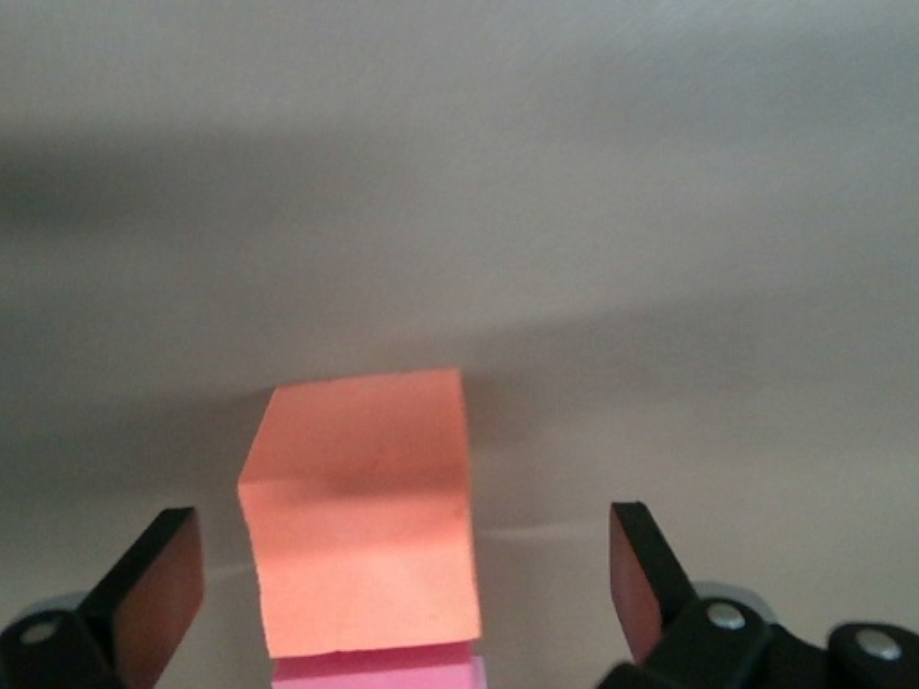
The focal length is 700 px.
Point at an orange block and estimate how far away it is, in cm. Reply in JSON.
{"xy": [356, 474], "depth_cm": 18.6}
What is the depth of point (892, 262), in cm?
23.4
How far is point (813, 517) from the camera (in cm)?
26.4
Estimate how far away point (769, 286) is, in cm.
23.5
